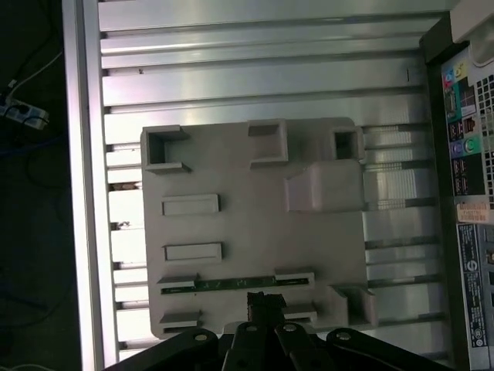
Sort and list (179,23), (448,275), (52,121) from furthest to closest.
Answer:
(52,121), (179,23), (448,275)

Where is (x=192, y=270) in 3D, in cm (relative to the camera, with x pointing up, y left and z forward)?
(-7.9, 5.3, 30.0)

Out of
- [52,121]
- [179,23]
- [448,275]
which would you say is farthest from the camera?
[52,121]

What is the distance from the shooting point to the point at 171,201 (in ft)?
0.960

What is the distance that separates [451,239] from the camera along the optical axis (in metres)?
0.298

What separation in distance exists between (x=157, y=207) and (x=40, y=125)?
108.2 centimetres

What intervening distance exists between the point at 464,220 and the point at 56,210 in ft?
4.012

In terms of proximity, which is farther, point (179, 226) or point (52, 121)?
point (52, 121)

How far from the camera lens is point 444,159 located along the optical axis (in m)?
0.300

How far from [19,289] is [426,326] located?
129.4 cm

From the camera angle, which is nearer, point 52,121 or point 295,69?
point 295,69

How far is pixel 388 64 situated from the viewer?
0.321 metres

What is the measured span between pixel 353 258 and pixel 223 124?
0.611ft

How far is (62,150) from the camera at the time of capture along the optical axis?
3.675 ft

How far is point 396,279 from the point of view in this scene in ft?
1.028

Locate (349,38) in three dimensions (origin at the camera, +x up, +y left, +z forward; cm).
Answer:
(16.1, -11.0, 32.1)

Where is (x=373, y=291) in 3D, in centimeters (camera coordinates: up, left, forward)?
(-10.3, -13.1, 31.2)

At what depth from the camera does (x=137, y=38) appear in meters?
0.317

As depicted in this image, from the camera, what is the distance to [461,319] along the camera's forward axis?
0.971 ft

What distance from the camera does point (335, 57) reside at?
322 mm

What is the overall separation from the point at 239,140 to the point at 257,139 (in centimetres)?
1.8

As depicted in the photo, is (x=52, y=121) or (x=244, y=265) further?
(x=52, y=121)

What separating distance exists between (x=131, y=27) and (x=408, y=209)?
344 mm
